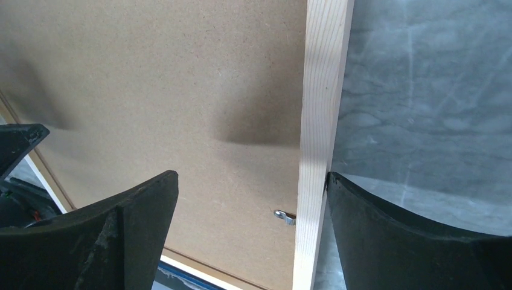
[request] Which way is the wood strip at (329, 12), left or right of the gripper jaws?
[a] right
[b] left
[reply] [a] right
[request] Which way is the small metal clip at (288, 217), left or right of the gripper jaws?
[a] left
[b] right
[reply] [b] right
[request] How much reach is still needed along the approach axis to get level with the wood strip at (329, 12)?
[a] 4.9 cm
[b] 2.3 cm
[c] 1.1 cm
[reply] [b] 2.3 cm
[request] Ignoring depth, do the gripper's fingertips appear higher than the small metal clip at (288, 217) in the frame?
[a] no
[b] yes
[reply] [b] yes
